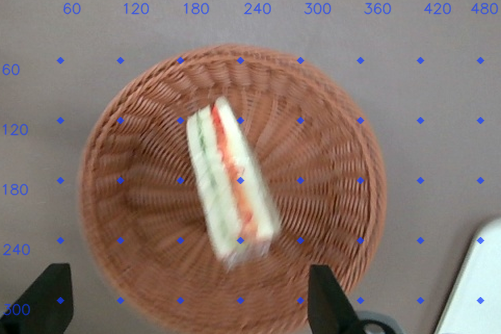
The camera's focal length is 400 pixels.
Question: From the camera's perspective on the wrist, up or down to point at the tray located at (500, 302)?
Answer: Down

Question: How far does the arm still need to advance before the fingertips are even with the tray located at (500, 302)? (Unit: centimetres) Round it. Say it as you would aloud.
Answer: Twenty-six centimetres

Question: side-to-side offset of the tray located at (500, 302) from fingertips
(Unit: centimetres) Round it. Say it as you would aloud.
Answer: Thirty-two centimetres to the right

